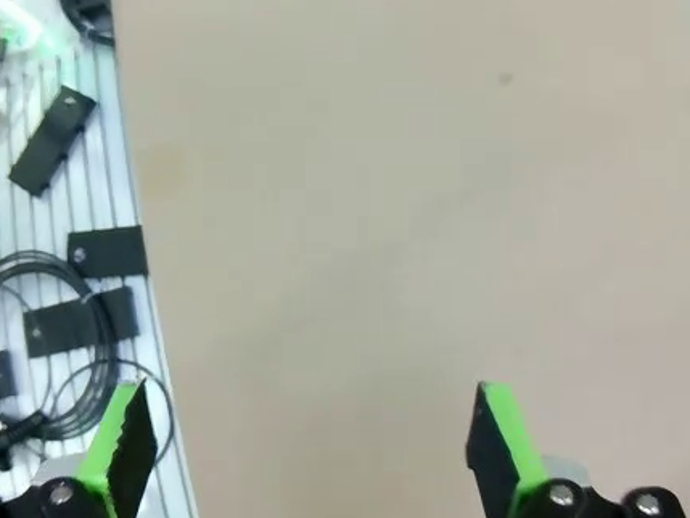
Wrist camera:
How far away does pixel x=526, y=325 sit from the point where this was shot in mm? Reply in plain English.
Pixel x=526, y=325 appears at a camera distance of 465 mm.
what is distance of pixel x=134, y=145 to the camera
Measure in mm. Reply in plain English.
In camera coordinates, pixel x=134, y=145 has a depth of 524 mm.
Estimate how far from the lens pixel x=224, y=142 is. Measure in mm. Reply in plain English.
From where the picture was taken, pixel x=224, y=142 is about 516 mm away.
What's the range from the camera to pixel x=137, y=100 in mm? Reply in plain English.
The distance between the lens and pixel x=137, y=100 is 533 mm.
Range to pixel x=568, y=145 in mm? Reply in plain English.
The range from the camera to pixel x=568, y=145 is 486 mm.
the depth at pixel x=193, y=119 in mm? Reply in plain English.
Looking through the camera, pixel x=193, y=119 is about 523 mm away.
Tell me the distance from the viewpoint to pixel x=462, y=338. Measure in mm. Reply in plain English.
The distance between the lens and pixel x=462, y=338 is 468 mm.
